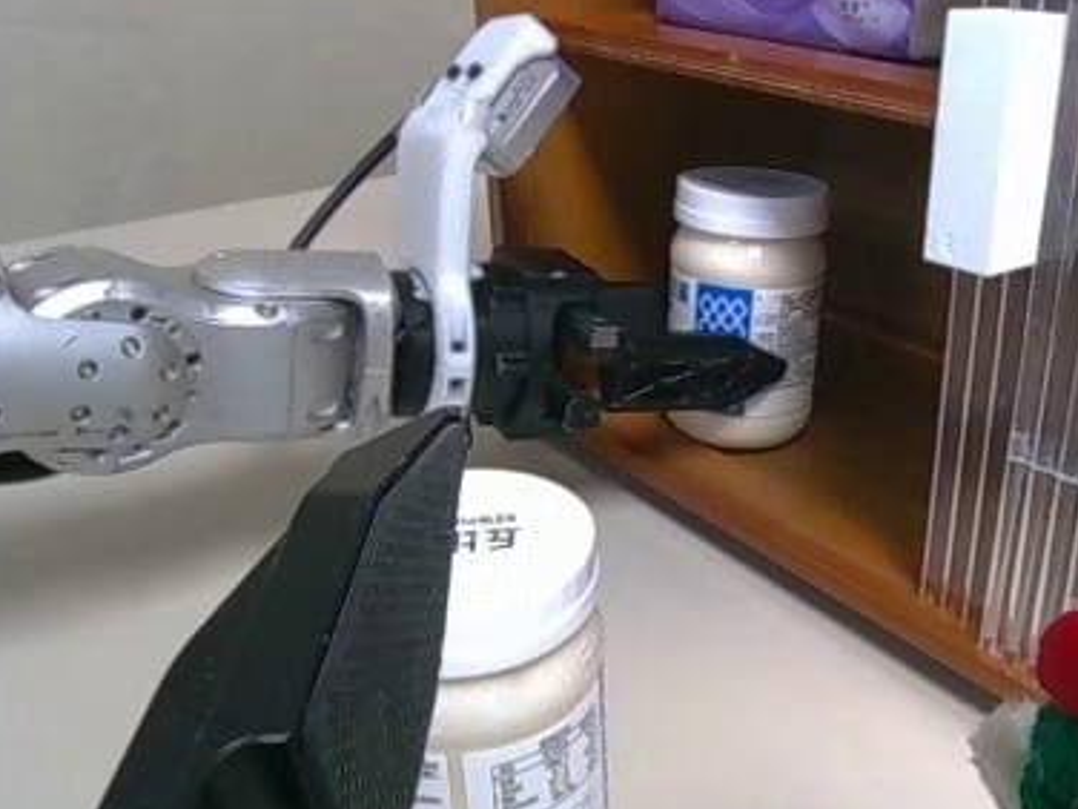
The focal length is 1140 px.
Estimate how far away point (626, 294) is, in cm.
37.5
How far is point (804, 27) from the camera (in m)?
0.334
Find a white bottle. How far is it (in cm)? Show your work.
Location: (752, 222)
Edge pixels: (671, 303), (822, 313)
Span in pixels = √((822 − 671)² + (313 − 303)²) = 151 px
Actual span ≈ 5.2 cm
Distance from the camera = focal length × actual span ÷ span in pixels = 1140 × 5.2 ÷ 151 = 39.3 cm
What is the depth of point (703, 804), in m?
0.281
